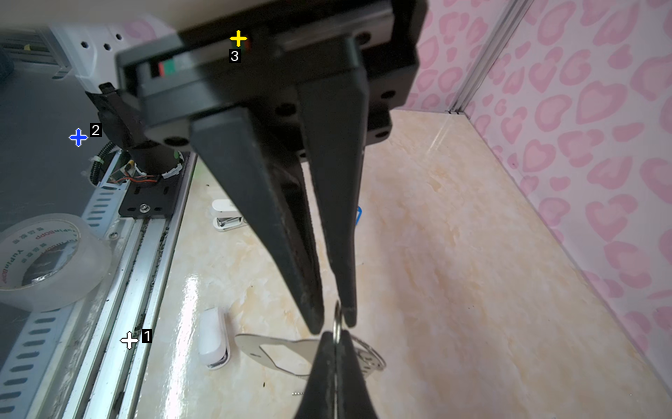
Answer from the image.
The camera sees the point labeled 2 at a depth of 0.419 m.
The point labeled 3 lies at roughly 0.071 m from the camera.
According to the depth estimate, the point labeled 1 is 0.275 m from the camera.
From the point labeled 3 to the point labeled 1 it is 0.349 m.
